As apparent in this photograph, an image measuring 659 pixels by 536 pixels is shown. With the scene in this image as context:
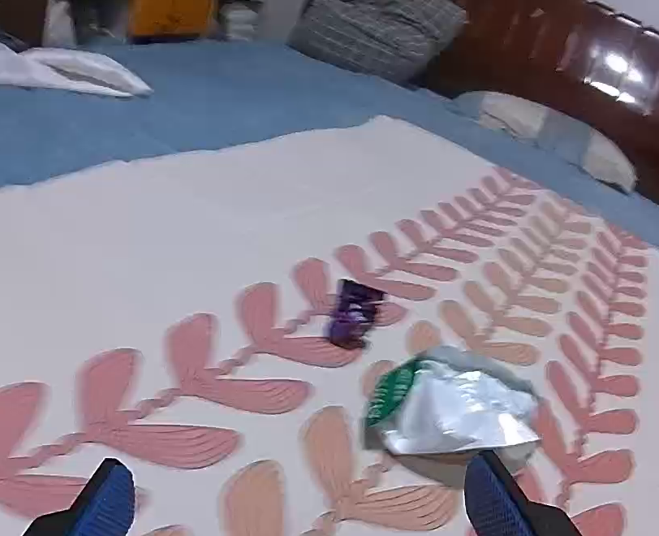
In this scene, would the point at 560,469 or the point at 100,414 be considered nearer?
the point at 100,414

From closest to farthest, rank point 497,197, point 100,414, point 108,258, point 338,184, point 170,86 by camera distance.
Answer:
point 100,414
point 108,258
point 338,184
point 497,197
point 170,86

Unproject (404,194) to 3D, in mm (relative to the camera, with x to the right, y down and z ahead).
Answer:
(102, -101, 667)

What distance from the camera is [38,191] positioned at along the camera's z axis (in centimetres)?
42.6

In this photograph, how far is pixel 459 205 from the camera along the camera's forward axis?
693 mm

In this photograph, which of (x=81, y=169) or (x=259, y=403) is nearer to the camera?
(x=259, y=403)

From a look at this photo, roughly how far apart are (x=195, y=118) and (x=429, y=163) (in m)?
0.40

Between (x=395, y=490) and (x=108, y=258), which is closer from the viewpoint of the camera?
(x=395, y=490)

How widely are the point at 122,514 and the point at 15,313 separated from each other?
0.753 ft

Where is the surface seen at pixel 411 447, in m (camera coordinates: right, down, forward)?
(0.048, 0.101, 0.269)

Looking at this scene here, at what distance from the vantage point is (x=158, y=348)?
29.0cm

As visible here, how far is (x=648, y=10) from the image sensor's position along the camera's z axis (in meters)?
1.38

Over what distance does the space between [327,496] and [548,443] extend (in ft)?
0.58

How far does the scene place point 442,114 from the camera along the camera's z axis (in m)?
1.32

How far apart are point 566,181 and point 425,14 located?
887 millimetres

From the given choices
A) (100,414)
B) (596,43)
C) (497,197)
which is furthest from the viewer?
(596,43)

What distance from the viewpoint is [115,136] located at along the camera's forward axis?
605 millimetres

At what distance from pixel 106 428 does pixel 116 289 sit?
0.13m

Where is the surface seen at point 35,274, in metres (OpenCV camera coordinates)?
(-0.207, -0.001, 0.310)

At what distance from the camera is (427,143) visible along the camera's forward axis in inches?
37.75

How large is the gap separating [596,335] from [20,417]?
520mm

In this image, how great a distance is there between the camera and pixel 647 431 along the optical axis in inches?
13.99

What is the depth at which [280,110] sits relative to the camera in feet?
2.96
